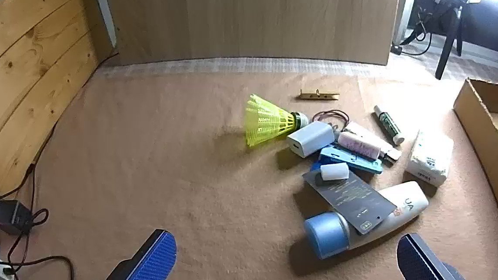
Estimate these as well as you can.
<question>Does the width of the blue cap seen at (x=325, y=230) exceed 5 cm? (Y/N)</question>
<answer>N</answer>
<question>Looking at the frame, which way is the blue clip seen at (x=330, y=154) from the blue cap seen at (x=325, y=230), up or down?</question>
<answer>up</answer>
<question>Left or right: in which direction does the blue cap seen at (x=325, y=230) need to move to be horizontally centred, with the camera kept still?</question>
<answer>left</answer>
